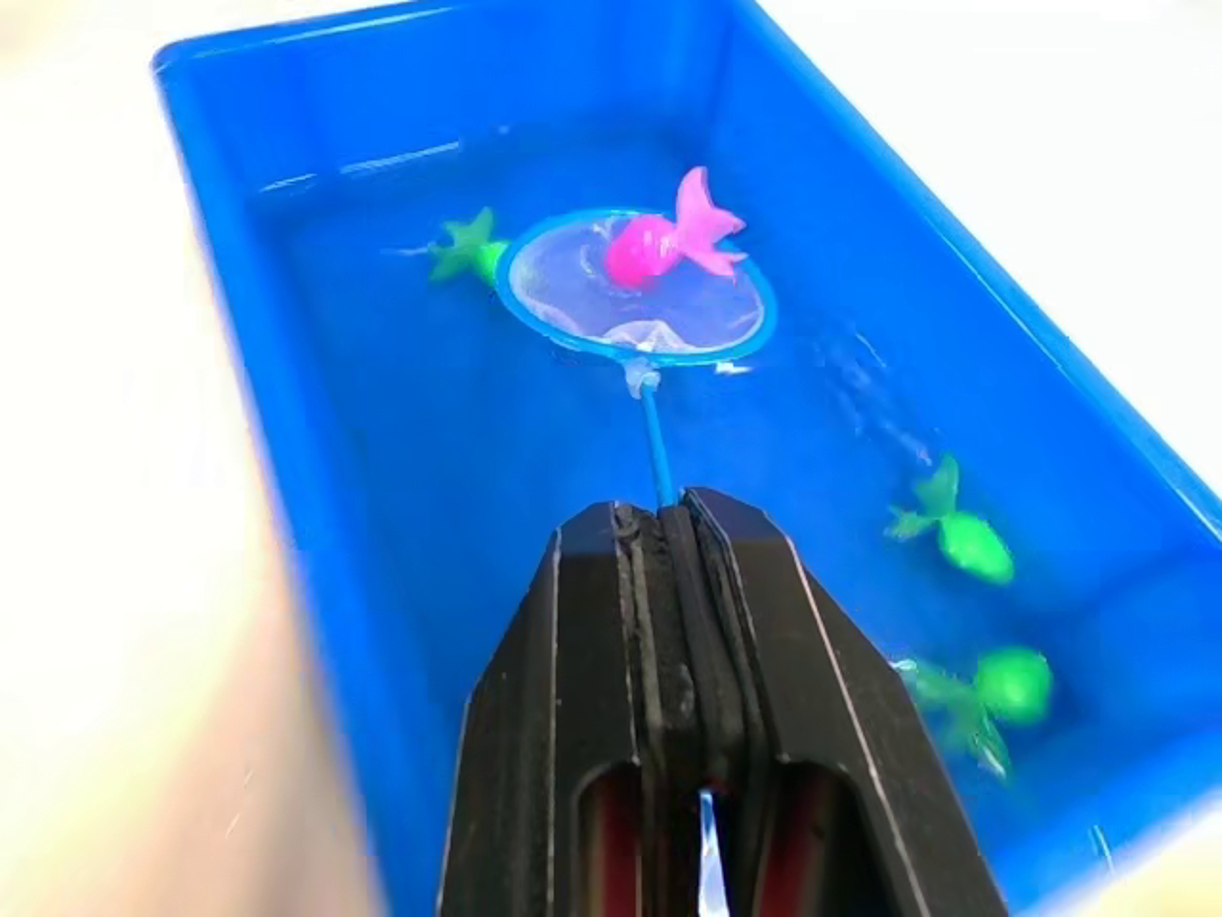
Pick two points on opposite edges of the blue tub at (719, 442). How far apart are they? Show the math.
Real size ≈ 18.9 cm
Opposite edges: (296, 561), (1070, 345)
Size in the image = sqrt((1070 - 296)^2 + (561 - 345)^2) = 804 px
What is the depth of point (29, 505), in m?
0.217
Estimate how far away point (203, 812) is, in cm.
17.5
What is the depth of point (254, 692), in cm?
19.0
